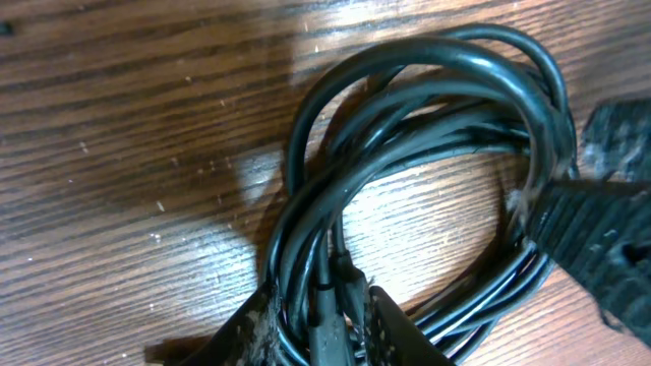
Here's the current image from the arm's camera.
Is it more than 20 cm from the camera to point (282, 138)?
(A) No
(B) Yes
(A) No
Measured from the camera, is point (435, 88) farther than point (118, 349)?
(A) No
(B) Yes
(A) No
What distance is point (280, 346) from the camera at?
(A) 6.5 cm
(B) 11.2 cm
(B) 11.2 cm
